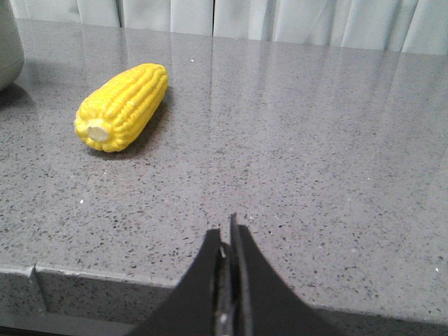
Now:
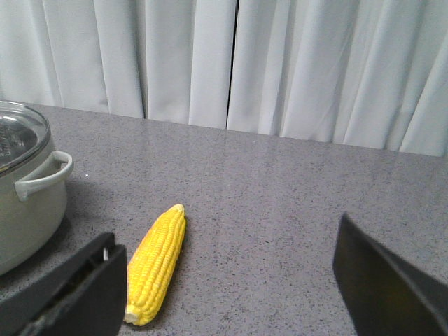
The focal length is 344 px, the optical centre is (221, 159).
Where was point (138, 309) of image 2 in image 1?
[108, 124]
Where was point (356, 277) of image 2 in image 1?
on the gripper
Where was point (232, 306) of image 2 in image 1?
[227, 144]
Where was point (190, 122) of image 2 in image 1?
[171, 30]
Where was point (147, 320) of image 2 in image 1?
[121, 140]
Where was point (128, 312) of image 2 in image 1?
[95, 126]
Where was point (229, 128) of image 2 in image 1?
[215, 34]
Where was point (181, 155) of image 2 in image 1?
[162, 50]
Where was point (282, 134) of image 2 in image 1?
[274, 39]
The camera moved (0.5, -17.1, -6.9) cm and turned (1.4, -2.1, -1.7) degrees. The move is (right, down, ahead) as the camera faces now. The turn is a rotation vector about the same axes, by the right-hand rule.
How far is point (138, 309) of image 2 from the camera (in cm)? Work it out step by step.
Match in image 1: (108, 124)
Lens distortion: small
Without the rotation = (108, 124) rotated by (-1.4, 2.1, 1.7) degrees = (123, 130)
Shift in y = 130 - 309 = -179 px
Pixels from centre = 130 - 159 = -29 px
Depth = (focal length · move down - pixels from centre · move ahead) / shift = (344 · (-17.1) - (-29) · (-6.9)) / (-179) = (-5882.4 - 200.1) / (-179) = -6082.5 / (-179) = 34.0 cm
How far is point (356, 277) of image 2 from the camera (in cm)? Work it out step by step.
Match in image 1: it moves with the camera, so can't triangulate
Depth ≈ 9.8 cm
